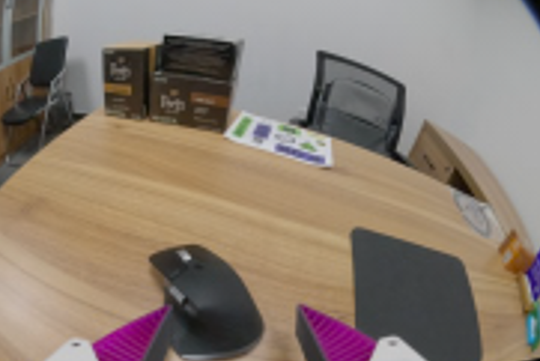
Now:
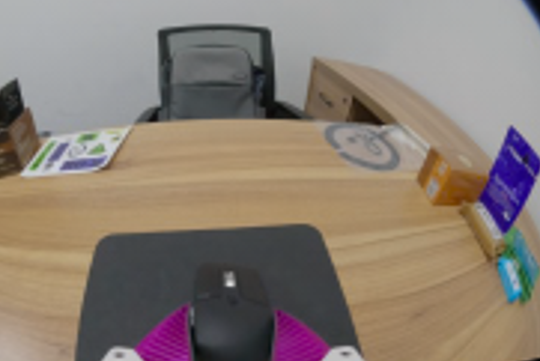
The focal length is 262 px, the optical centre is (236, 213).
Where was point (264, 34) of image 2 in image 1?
[400, 89]
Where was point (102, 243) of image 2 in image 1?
[355, 232]
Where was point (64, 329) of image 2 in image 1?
[340, 297]
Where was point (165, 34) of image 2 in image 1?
[323, 56]
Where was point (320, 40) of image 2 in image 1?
[428, 102]
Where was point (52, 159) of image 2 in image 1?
[258, 135]
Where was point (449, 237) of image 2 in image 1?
[509, 291]
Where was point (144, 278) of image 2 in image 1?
[393, 268]
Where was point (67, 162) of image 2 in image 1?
[280, 145]
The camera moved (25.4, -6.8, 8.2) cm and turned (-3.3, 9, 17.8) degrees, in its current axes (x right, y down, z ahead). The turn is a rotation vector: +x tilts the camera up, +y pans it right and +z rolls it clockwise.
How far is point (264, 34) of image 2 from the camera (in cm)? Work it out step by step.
In image 1: (400, 89)
Lens distortion: too large to triangulate
Depth by eye ~ 82.0 cm
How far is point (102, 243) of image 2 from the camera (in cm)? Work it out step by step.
In image 1: (355, 232)
Lens distortion: too large to triangulate
Depth by eye ~ 26.2 cm
